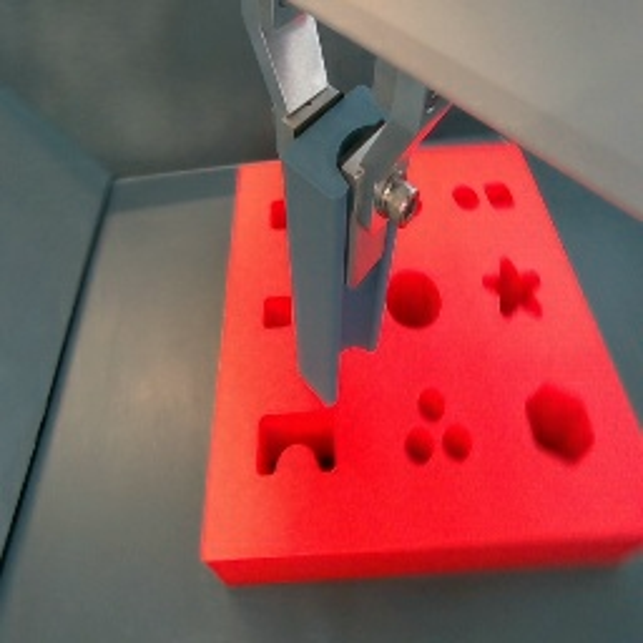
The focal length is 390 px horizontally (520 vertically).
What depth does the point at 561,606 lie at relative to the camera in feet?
0.698

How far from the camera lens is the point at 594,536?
0.602 feet

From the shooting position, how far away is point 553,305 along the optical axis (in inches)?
9.55

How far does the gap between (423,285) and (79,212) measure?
12.03 inches

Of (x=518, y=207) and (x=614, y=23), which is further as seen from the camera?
(x=518, y=207)

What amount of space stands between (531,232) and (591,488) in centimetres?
13.5

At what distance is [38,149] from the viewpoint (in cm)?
34.9

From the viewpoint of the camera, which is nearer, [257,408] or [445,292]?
[257,408]

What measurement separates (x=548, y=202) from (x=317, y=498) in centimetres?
30.5

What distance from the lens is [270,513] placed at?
0.194 m

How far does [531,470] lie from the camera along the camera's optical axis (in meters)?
0.197

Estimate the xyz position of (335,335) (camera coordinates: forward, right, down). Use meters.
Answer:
(0.159, 0.008, 0.004)

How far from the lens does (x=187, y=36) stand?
33.8 cm

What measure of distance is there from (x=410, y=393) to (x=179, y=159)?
297 mm

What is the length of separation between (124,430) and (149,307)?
8.1 cm

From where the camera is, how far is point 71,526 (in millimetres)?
243

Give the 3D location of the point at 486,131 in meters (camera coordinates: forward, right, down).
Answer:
(0.399, 0.176, -0.146)

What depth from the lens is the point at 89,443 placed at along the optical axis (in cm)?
26.7

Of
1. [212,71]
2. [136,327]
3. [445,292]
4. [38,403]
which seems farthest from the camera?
[212,71]

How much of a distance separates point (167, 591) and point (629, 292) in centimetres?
36.8

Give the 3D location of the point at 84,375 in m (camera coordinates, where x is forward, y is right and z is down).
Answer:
(0.292, -0.173, 0.031)

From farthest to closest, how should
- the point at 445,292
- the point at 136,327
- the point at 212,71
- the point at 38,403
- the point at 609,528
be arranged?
1. the point at 212,71
2. the point at 136,327
3. the point at 38,403
4. the point at 445,292
5. the point at 609,528

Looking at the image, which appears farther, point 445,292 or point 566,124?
point 445,292
